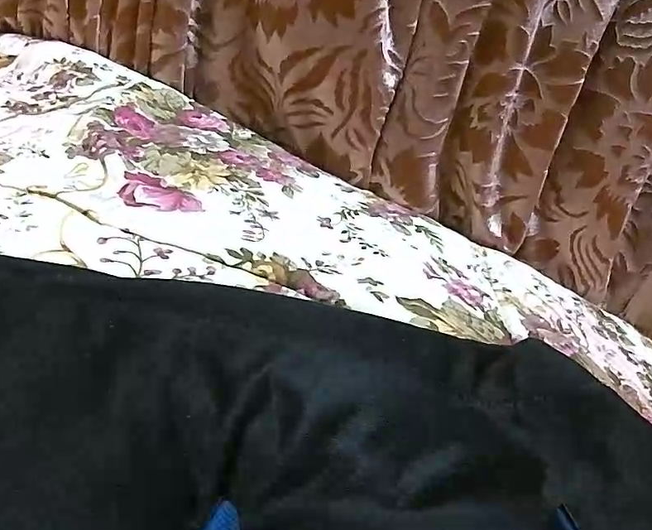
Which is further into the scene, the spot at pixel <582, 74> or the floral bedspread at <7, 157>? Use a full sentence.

Of the spot at pixel <582, 74> and the floral bedspread at <7, 157>, the more distant from the viewpoint is the spot at pixel <582, 74>.

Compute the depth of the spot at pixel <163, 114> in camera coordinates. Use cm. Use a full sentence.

The spot at pixel <163, 114> is at a depth of 45.4 cm.

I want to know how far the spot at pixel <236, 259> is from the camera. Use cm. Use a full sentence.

From where the picture was taken, the spot at pixel <236, 259> is about 25.3 cm away.

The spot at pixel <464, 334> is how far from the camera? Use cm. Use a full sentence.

The spot at pixel <464, 334> is at a depth of 27.7 cm.

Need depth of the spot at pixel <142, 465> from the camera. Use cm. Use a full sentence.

The distance from the camera to the spot at pixel <142, 465> is 11.4 cm.

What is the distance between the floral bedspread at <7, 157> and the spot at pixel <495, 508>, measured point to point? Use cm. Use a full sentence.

Between the floral bedspread at <7, 157> and the spot at pixel <495, 508>, the distance is 33.2 cm.

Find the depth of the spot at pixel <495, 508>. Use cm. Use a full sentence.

Relative to the camera, the spot at pixel <495, 508> sits at a depth of 11.9 cm.

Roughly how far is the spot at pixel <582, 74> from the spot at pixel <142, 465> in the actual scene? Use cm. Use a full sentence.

The distance of the spot at pixel <582, 74> from the spot at pixel <142, 465> is about 48.8 cm.

